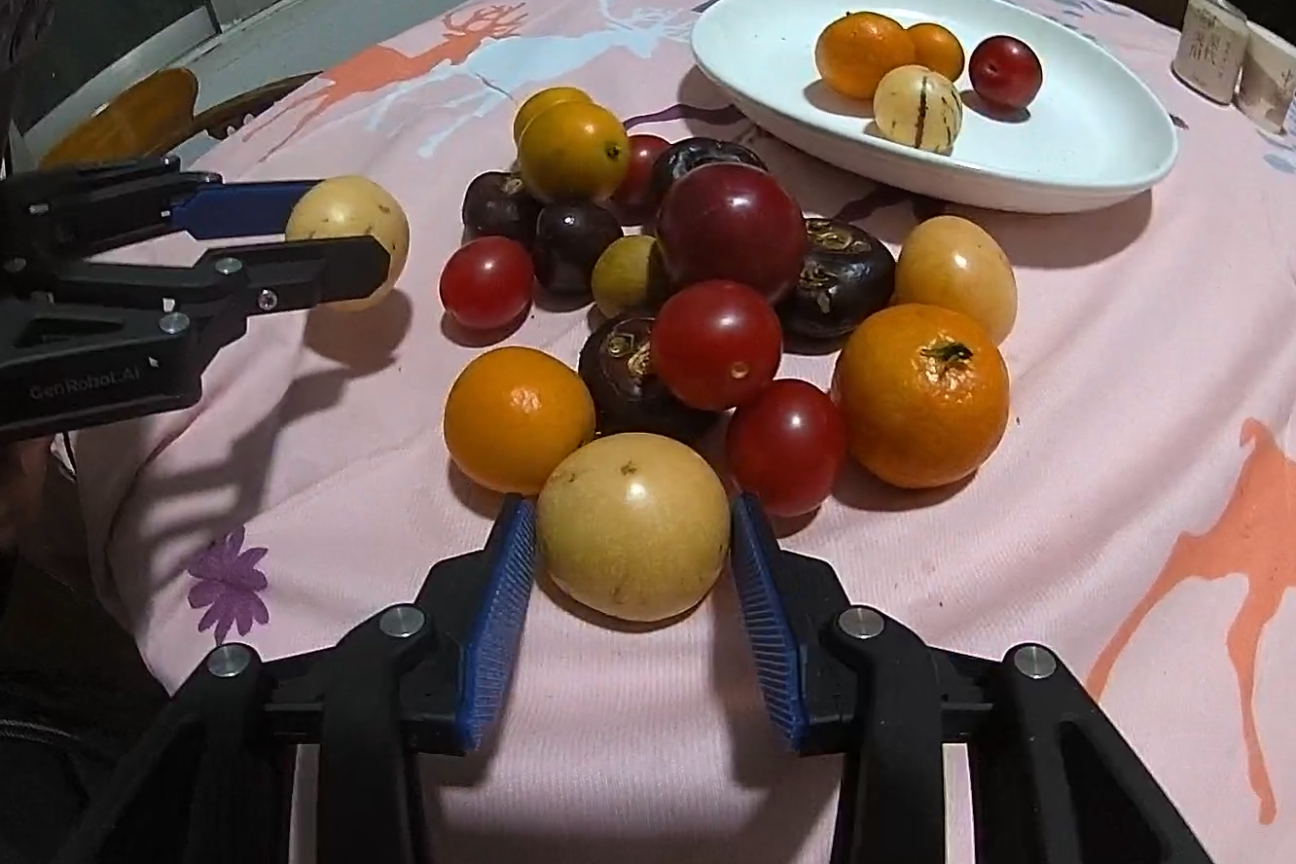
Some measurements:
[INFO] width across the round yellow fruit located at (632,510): 3.8 cm.
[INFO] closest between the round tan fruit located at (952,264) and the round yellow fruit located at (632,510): The round yellow fruit.
